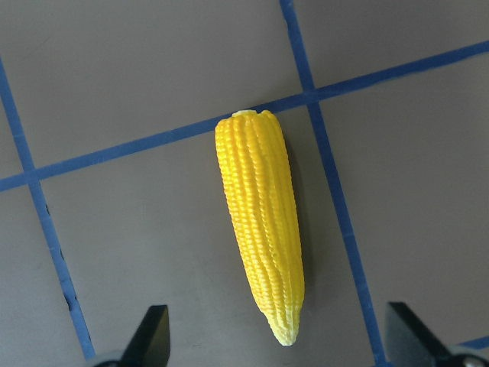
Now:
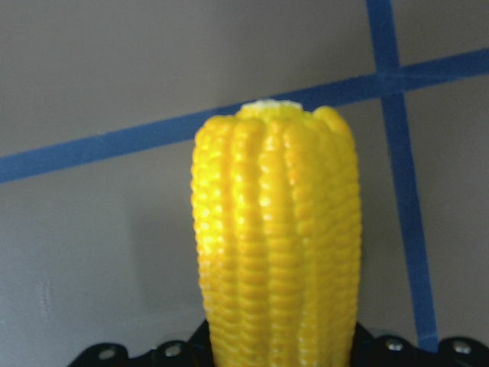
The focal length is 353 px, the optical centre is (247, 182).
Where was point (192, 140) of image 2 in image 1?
[213, 130]
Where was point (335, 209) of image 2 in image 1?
[272, 149]
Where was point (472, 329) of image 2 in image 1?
[374, 230]
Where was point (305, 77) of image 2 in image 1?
[267, 97]
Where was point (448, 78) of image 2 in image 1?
[341, 92]
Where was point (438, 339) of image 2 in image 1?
[354, 236]
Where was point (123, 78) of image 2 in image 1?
[181, 103]
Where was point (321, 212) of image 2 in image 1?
[265, 149]
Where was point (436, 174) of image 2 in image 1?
[341, 142]
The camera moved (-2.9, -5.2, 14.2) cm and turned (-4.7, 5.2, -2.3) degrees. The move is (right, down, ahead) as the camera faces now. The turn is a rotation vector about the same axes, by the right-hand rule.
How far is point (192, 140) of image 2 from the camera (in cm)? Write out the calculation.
Match in image 1: (213, 130)
Lens distortion: small
With the camera's turn undone = (213, 130) rotated by (4.7, -5.2, 2.3) degrees = (182, 97)
Parallax in y = 97 − 140 = -43 px
Pixels from centre = 97 − 182 = -85 px
Depth = (focal length × move down − pixels from centre × move ahead) ÷ parallax = (353 × (-5.2) − (-85) × 14.2) ÷ (-43) = (-1835.6 − (-1207)) ÷ (-43) = -628.6 ÷ (-43) = 14.6 cm
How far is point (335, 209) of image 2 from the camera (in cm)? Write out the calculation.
Match in image 1: (272, 149)
Lens distortion: small
With the camera's turn undone = (272, 149) rotated by (4.7, -5.2, 2.3) degrees = (242, 120)
Parallax in x = 242 − 335 = -93 px
Pixels from centre = 242 − 247 = -5 px
Depth = (focal length × move right − pixels from centre × move ahead) ÷ parallax = (353 × (-2.9) − (-5) × 14.2) ÷ (-93) = (-1023.7 − (-71)) ÷ (-93) = -952.7 ÷ (-93) = 10.2 cm
